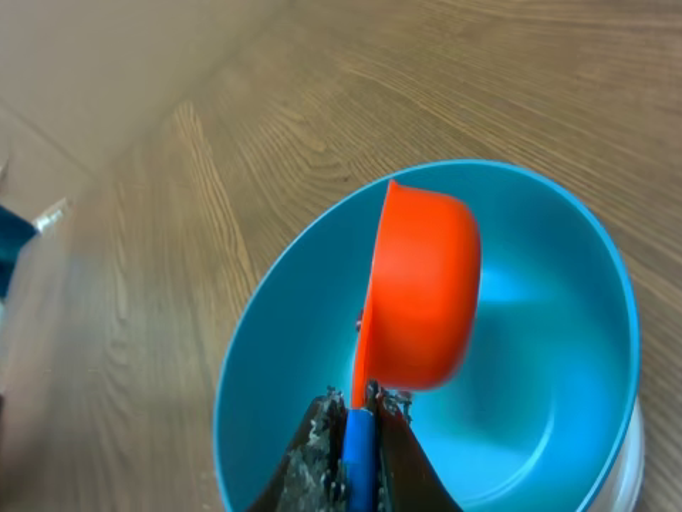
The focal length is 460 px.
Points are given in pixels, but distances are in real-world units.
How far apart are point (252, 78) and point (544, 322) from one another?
65.4 centimetres

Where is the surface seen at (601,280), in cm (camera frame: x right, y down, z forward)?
(8.6, 0.8, 14.7)

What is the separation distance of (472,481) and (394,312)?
10.0 cm

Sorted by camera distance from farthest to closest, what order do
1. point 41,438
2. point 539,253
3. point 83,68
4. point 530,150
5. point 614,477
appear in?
point 83,68 > point 41,438 > point 530,150 > point 539,253 > point 614,477

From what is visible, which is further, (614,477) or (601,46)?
(601,46)

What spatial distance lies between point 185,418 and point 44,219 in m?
0.719

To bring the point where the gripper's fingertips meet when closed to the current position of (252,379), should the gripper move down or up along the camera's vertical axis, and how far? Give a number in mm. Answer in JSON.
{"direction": "down", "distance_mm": 22}

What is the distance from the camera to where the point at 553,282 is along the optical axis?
0.196m

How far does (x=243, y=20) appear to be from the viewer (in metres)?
0.800

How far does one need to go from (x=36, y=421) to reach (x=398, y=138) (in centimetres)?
46.9

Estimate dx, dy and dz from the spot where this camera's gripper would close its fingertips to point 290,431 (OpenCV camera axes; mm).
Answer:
(-29, 47, 121)

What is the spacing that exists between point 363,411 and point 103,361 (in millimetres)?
483

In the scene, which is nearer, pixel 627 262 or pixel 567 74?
pixel 627 262

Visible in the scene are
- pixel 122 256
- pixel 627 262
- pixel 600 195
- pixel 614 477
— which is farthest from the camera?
pixel 122 256

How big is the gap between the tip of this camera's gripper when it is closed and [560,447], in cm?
11.3

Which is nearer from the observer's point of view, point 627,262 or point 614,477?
point 614,477

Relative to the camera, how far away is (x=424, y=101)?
0.429 meters

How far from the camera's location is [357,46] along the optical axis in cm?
58.4

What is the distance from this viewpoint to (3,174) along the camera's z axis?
0.835 m

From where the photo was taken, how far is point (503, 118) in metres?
0.354

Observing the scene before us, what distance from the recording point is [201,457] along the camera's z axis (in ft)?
1.091

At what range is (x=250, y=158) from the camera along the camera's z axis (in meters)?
0.565

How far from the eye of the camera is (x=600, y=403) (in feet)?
0.545

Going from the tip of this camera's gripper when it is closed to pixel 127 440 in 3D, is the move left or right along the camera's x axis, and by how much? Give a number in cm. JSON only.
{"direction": "left", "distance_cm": 18.2}

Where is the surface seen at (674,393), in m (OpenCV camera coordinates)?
(0.146, 0.060, 0.191)

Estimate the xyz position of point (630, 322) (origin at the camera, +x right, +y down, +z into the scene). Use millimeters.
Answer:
(77, 18, 118)

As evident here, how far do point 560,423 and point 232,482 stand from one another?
0.128m
